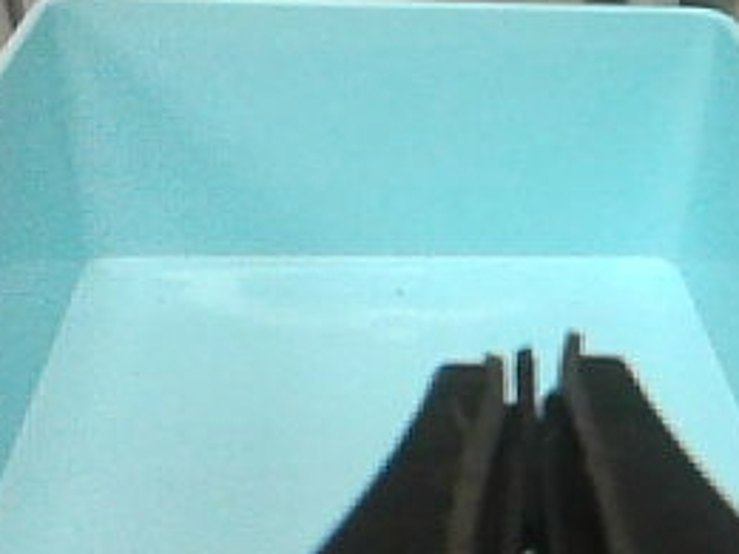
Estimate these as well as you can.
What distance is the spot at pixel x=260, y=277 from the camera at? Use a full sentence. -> From the lens, the spot at pixel x=260, y=277 is about 51.9 cm away.
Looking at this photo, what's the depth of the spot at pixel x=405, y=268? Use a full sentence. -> Along the camera's viewing axis, the spot at pixel x=405, y=268 is 52.4 cm out.
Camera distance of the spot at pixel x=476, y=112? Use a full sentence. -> Looking through the camera, the spot at pixel x=476, y=112 is about 49.8 cm away.
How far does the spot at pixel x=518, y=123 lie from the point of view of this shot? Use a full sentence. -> The spot at pixel x=518, y=123 has a depth from the camera of 50.0 cm.
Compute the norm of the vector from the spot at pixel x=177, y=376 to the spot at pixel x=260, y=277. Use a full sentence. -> The distance of the spot at pixel x=177, y=376 from the spot at pixel x=260, y=277 is about 6.7 cm.
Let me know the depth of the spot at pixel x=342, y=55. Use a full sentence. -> From the lens, the spot at pixel x=342, y=55 is about 48.7 cm away.
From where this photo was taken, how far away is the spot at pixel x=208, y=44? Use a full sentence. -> The range from the camera to the spot at pixel x=208, y=44 is 48.6 cm.
